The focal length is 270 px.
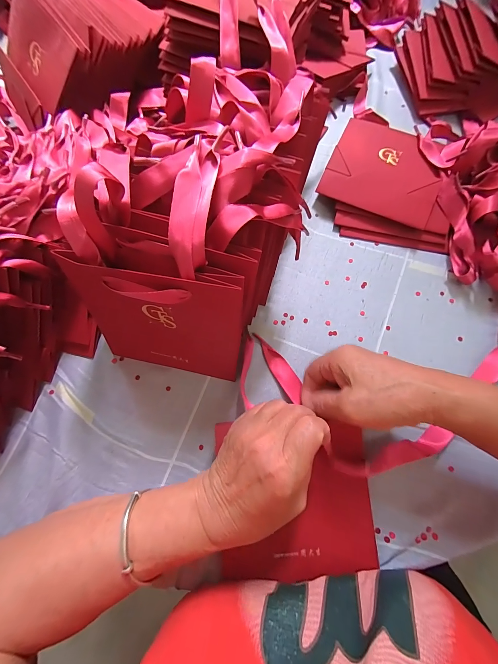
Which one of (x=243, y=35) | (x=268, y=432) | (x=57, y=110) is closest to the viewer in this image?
(x=268, y=432)

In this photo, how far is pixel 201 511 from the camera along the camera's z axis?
20.0 cm

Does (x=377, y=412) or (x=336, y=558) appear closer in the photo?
(x=377, y=412)

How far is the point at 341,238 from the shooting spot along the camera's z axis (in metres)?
0.350

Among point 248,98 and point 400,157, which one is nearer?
point 248,98

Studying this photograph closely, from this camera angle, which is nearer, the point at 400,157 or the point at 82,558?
the point at 82,558

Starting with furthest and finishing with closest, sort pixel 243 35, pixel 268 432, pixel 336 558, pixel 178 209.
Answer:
pixel 243 35 → pixel 336 558 → pixel 268 432 → pixel 178 209

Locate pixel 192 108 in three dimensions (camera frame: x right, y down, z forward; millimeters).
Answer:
(-47, -189, 228)

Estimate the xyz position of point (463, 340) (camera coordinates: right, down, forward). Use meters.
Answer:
(0.244, 0.010, 0.307)

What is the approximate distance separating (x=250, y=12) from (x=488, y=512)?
0.543 metres

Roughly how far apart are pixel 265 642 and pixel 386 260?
0.374 m

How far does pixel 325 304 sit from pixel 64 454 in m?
0.317

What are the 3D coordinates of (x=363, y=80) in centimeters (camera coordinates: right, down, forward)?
(17.7, -39.1, 42.0)

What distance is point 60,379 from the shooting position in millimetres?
292

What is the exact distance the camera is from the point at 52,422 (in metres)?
0.277

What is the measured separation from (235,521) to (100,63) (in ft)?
1.683

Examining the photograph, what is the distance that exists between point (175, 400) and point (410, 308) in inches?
11.42

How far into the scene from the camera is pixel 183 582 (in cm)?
23.8

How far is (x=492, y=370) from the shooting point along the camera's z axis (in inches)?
11.26

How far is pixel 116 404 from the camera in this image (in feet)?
0.935

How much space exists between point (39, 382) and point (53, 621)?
0.631ft

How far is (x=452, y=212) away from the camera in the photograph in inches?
13.04

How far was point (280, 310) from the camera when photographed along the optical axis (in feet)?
1.038
